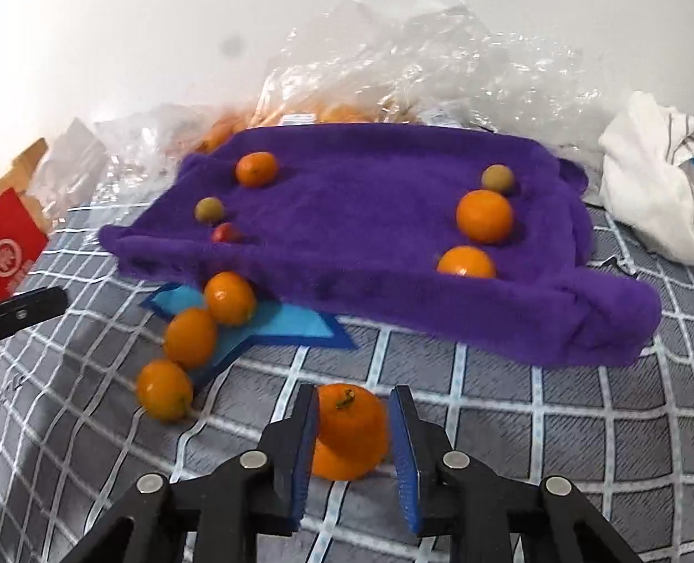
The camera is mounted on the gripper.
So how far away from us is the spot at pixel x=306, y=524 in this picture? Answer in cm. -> 12 cm.
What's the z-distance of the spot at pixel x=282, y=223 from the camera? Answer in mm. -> 268 mm.
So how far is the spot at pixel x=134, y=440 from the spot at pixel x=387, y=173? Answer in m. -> 0.29 m.
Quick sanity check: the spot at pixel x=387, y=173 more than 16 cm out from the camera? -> Yes.
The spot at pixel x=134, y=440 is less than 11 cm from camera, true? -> No.
